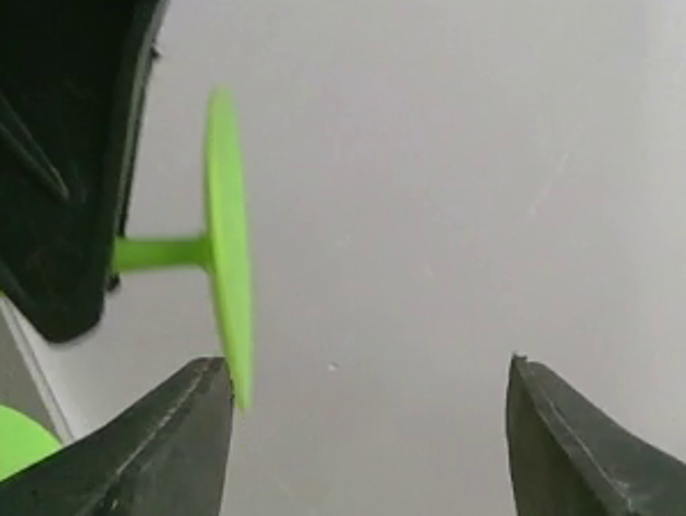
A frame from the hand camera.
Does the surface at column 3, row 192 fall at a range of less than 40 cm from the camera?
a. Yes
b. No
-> a.
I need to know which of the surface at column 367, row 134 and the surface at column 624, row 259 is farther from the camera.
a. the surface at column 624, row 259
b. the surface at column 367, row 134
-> b.
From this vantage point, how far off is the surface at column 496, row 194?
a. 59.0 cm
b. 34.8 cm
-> a.
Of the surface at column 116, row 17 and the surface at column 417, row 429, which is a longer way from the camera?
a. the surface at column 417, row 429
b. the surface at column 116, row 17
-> a.
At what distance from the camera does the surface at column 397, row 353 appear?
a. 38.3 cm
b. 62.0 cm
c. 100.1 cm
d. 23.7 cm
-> b.
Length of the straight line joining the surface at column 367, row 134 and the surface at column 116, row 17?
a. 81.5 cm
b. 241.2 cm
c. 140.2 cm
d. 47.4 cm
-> d.
